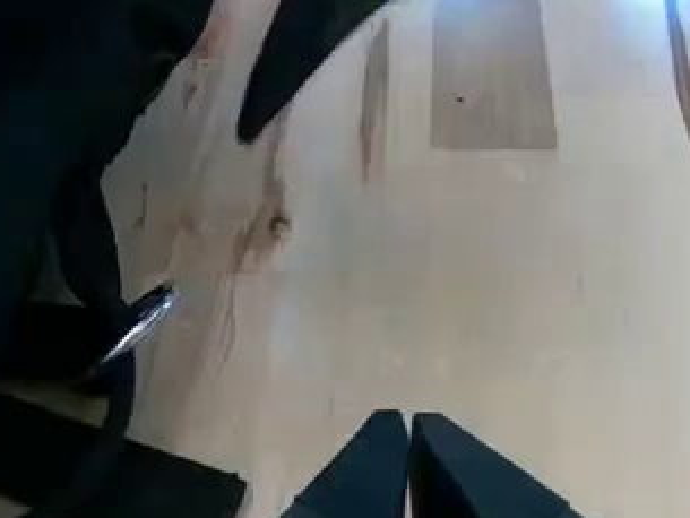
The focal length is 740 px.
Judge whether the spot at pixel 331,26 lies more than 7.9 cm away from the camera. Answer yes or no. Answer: Yes.
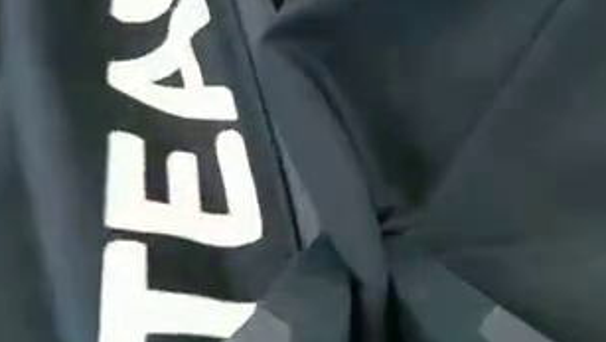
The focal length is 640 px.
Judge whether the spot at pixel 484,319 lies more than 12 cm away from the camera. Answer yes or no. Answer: No.
